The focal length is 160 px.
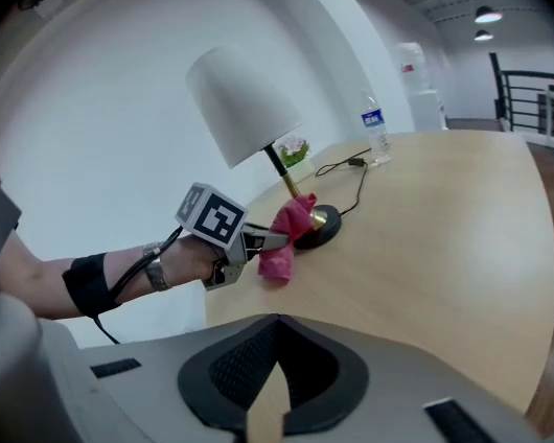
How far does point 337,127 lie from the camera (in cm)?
103.1

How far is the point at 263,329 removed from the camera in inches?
3.28

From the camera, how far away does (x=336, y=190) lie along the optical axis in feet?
1.512

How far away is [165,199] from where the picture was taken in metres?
0.708

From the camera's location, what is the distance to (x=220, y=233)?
21.2cm

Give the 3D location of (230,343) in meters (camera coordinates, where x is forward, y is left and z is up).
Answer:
(0.065, 0.024, -0.061)

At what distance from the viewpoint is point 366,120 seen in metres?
0.395

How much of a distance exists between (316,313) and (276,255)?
0.443 ft

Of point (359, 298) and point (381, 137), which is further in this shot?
point (381, 137)

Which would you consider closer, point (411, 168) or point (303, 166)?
point (411, 168)

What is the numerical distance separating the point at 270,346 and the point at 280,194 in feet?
2.149

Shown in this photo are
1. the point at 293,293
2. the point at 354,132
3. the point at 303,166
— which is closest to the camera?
the point at 293,293

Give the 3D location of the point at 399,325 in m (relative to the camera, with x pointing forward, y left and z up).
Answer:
(0.127, -0.139, -0.116)

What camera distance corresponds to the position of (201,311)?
87.9 cm

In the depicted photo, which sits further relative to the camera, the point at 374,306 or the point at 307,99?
the point at 307,99

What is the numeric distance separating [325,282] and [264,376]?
181 millimetres

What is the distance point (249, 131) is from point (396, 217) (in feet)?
0.964

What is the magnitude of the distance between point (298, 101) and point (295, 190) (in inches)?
35.65

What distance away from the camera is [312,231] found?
32.5cm

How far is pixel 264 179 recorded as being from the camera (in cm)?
90.0

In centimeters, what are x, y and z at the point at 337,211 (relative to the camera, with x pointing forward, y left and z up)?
(33.3, -13.3, 2.3)

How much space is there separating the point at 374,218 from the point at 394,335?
220mm

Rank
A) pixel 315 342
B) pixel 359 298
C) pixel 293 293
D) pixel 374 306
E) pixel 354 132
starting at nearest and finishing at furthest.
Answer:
pixel 315 342, pixel 374 306, pixel 359 298, pixel 293 293, pixel 354 132
